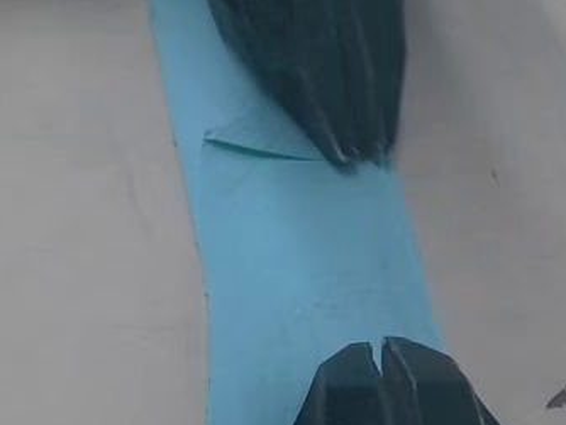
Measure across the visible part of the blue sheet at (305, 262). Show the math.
Actual size ≈ 3.7 cm
Opposite edges: (203, 273), (416, 252)
Size in the image = √((416 - 203)² + (273 - 252)²) = 214 px
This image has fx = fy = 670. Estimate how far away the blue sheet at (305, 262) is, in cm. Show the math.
Depth = focal length · actual size / size in the image = 670 · 3.7 / 214 = 11.6 cm
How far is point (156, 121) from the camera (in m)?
0.129
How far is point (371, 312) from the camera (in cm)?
10.7
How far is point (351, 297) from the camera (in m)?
0.108
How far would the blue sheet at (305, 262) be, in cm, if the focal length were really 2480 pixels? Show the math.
Depth = focal length · actual size / size in the image = 2480 · 3.7 / 214 = 42.9 cm
